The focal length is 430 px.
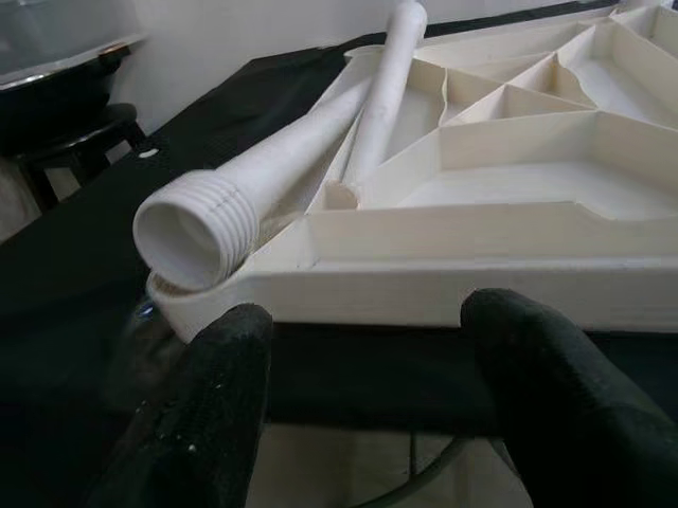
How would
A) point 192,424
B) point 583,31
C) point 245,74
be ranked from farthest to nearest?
1. point 245,74
2. point 583,31
3. point 192,424

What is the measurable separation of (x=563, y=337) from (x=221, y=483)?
0.058 m

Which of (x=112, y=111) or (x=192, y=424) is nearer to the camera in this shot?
(x=192, y=424)

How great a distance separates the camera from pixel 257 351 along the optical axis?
8.5 cm

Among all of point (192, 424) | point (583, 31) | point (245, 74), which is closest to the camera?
point (192, 424)

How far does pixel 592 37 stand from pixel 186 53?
78.0cm

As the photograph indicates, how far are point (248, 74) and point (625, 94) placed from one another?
2.183 ft

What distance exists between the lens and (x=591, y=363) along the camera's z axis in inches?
2.55

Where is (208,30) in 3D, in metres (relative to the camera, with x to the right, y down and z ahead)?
(-0.267, -0.444, 0.859)

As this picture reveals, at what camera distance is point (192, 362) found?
7.4 centimetres

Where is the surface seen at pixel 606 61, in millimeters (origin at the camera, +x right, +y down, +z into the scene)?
(231, -167, 377)

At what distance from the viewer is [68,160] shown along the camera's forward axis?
0.843m

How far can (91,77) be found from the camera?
836 millimetres

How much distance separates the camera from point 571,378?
0.212ft

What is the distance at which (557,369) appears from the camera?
67 millimetres

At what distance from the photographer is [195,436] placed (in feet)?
0.202

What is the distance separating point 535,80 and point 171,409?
36.0cm

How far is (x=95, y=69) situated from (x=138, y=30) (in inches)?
4.91

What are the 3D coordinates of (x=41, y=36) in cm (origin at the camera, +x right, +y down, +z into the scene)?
(-54.9, -39.6, 79.0)

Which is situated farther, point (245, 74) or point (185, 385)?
point (245, 74)

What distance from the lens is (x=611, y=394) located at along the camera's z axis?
5.9 centimetres

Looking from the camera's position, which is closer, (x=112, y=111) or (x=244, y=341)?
(x=244, y=341)

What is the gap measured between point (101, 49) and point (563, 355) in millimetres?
997
